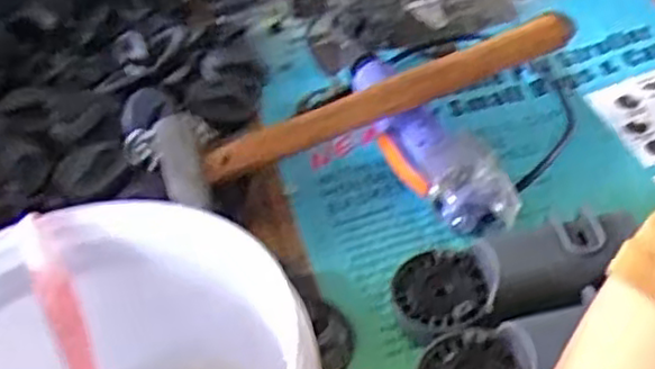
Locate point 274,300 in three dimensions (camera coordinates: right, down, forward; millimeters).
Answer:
(-22, 49, 339)

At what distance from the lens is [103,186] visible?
0.595m

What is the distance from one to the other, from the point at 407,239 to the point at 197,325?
20.5 centimetres

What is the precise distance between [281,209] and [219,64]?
0.176 metres

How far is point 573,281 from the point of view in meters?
0.475

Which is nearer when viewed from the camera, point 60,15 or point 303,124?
point 303,124

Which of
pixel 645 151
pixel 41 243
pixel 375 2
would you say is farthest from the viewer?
pixel 375 2

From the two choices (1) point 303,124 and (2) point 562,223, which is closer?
(2) point 562,223

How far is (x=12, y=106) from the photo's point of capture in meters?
0.675

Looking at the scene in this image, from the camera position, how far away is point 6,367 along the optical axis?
377mm

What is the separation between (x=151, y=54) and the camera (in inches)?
28.79

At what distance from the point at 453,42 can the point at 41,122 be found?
0.361 m

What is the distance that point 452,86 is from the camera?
1.977 ft

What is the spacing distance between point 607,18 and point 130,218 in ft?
1.710

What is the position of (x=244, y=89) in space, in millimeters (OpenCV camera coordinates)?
(-71, -82, 698)

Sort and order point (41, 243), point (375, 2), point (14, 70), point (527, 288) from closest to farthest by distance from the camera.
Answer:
point (41, 243), point (527, 288), point (14, 70), point (375, 2)

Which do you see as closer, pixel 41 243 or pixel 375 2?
pixel 41 243

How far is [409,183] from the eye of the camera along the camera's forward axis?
0.577 metres

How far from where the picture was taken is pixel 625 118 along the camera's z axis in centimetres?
62.3

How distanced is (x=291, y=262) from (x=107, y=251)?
0.641 feet

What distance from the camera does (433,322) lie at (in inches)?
18.92

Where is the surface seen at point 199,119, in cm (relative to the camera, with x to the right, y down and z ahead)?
(-10.3, -5.2, 65.5)

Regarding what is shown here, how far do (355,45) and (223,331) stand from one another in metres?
0.383
